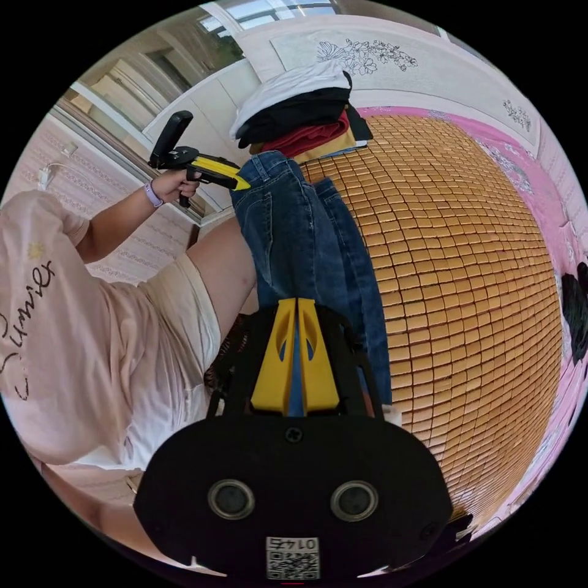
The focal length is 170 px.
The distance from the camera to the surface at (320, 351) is 80 millimeters.
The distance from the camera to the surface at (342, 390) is 63 millimeters.
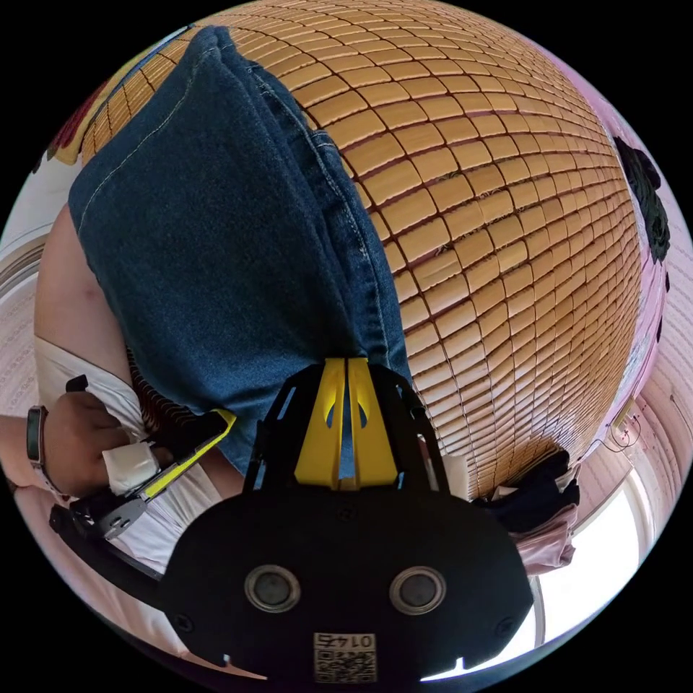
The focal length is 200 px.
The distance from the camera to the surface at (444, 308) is 178 millimeters.
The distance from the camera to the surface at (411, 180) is 121 millimeters.
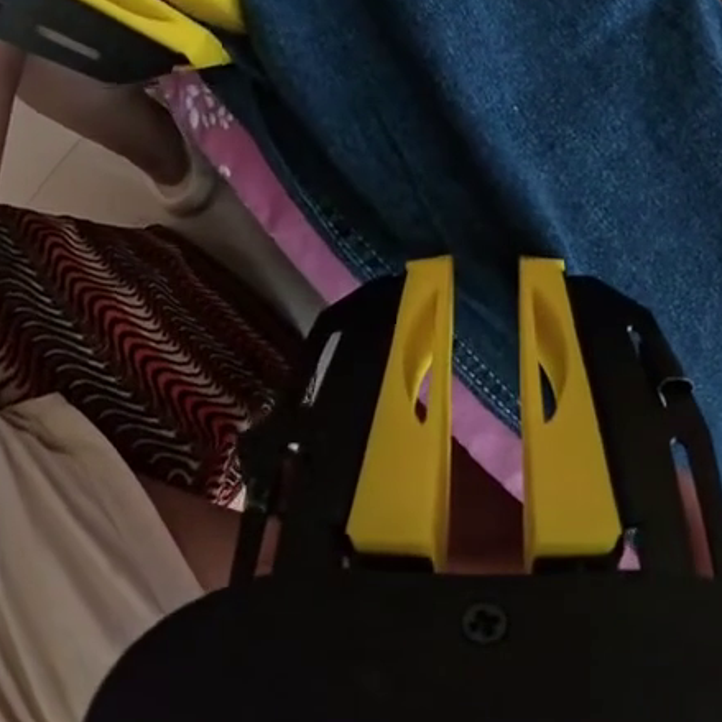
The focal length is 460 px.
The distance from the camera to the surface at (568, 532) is 61 millimeters.
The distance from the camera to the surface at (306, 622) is 55 millimeters.
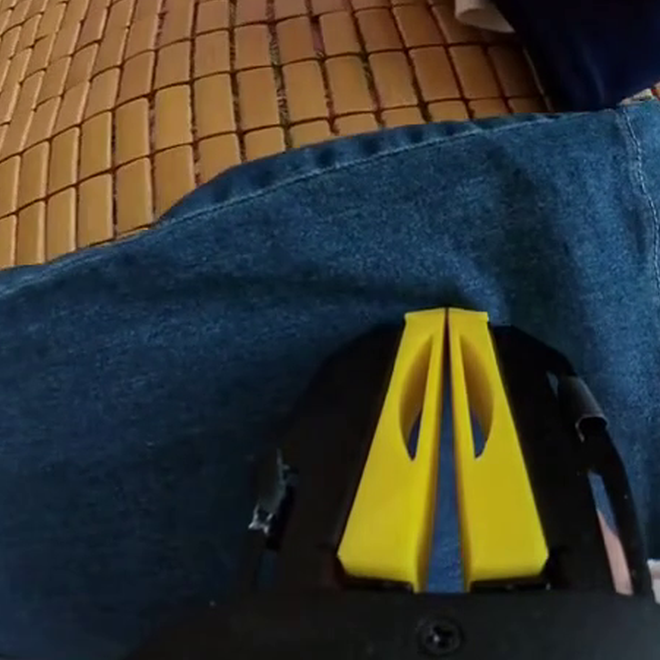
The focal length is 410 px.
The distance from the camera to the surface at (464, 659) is 41 millimeters.
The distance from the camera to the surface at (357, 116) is 156 millimeters.
